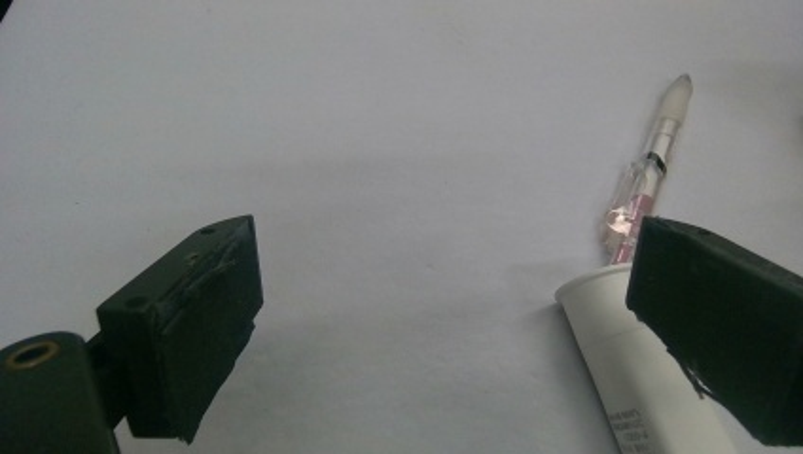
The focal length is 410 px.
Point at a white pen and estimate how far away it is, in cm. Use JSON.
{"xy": [637, 192], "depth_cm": 16.1}
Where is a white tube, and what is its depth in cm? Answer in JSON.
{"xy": [665, 420], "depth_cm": 10.0}
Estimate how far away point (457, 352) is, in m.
0.122
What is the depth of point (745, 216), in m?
0.175
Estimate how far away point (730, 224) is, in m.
0.171
